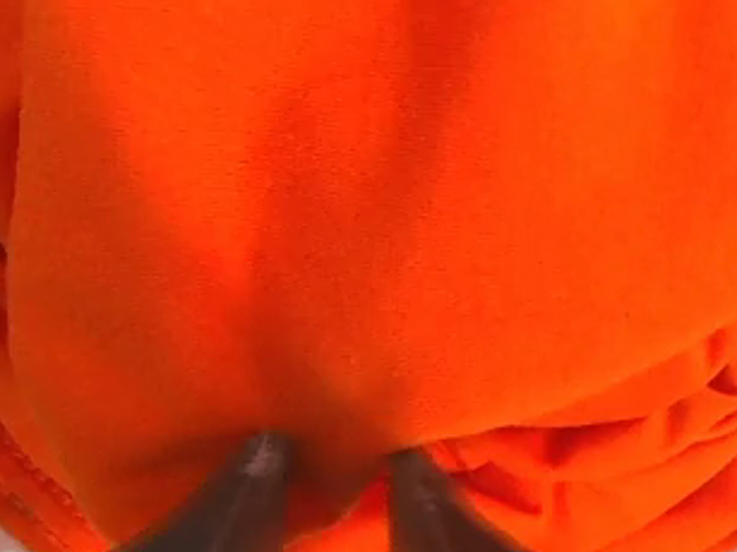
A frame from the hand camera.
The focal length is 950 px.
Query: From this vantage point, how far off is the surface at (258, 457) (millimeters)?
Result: 130 mm
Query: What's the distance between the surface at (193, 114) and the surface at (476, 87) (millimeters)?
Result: 37 mm
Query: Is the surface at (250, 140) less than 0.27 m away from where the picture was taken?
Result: yes
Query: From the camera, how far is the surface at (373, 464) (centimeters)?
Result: 13.7 cm
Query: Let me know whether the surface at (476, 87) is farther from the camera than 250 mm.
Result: no
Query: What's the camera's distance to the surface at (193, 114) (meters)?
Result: 0.124 m
